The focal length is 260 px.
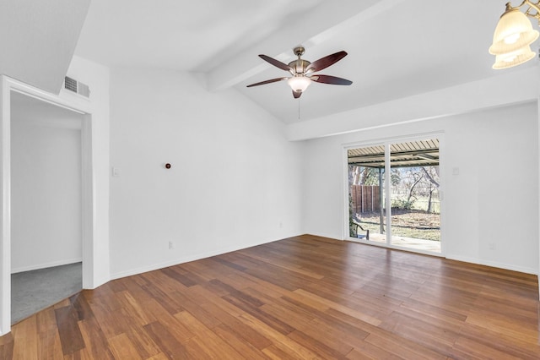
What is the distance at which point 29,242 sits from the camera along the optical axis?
405 cm

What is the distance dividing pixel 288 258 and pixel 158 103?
329cm

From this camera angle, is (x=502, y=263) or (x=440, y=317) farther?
(x=502, y=263)

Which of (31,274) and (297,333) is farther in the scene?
(31,274)

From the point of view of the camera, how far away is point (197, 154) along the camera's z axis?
14.8 feet

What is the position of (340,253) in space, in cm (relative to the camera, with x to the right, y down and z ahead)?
(129, 135, 477)

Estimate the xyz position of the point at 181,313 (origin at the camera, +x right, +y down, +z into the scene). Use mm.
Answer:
(-889, 1349, 2635)

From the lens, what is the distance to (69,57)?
7.08 feet

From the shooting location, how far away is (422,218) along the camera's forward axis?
4797 millimetres

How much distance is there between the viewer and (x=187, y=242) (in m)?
4.37

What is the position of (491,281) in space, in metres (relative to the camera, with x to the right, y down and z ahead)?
(2.85, 1.31, 3.36)

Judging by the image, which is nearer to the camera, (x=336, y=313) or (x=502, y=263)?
(x=336, y=313)

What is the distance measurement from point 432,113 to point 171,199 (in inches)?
169

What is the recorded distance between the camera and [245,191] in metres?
5.29

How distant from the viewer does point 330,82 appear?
304 centimetres

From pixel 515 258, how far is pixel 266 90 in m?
4.74

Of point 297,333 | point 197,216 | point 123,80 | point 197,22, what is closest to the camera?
point 297,333

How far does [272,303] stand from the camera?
2844 millimetres

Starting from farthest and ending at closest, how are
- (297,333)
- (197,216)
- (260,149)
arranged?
(260,149), (197,216), (297,333)

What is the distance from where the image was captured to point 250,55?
3.57 m

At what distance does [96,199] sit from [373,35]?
4.03 m

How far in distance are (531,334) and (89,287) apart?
459cm

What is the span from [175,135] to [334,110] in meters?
3.03
